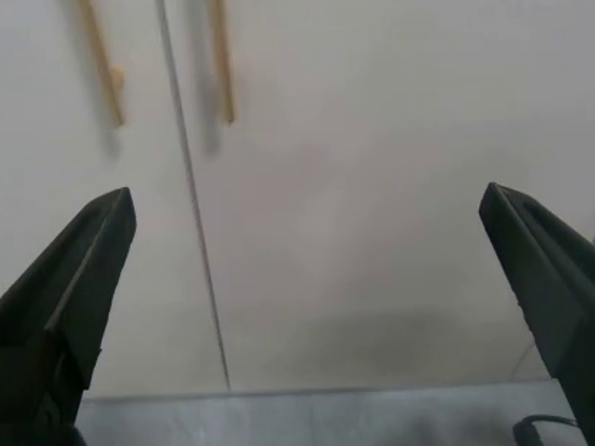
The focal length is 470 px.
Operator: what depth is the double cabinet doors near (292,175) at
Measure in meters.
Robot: It's roughly 0.394 meters from the lens.
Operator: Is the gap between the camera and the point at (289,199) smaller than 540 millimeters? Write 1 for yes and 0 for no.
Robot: 1
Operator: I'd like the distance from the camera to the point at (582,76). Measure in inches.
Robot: The camera is 14.2 inches from the point at (582,76).
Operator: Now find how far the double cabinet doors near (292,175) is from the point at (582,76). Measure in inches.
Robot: approx 9.4 inches
